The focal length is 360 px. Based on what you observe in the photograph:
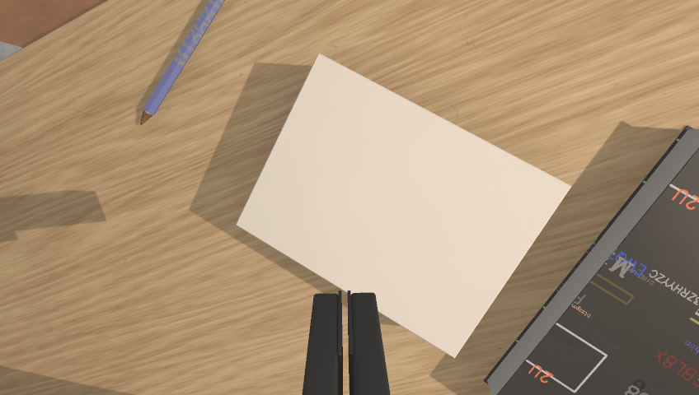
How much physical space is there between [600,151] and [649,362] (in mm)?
126

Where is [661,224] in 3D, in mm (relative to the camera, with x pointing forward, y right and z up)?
(201, 172, -15)

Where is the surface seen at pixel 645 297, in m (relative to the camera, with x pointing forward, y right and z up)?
(0.207, 0.168, -0.057)

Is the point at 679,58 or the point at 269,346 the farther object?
the point at 269,346

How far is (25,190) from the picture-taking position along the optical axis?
31.7cm

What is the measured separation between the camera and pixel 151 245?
298mm

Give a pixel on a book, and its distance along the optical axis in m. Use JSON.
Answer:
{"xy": [623, 299], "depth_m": 0.209}

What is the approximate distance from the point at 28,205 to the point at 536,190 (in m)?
0.401

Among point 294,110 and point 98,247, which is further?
point 98,247

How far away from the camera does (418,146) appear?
0.691 ft

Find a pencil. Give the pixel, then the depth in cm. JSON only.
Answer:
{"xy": [180, 58], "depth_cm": 26.5}

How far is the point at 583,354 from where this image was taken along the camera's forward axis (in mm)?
217

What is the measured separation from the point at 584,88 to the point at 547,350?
16.1 cm

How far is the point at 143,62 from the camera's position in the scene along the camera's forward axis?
0.280 meters

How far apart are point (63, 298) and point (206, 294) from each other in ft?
0.466

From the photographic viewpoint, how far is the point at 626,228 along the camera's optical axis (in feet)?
0.697

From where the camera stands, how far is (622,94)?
220 mm

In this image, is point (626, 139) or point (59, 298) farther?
point (59, 298)

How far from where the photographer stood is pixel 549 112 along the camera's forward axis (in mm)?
229

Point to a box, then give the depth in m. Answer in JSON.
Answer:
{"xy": [397, 204], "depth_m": 0.217}
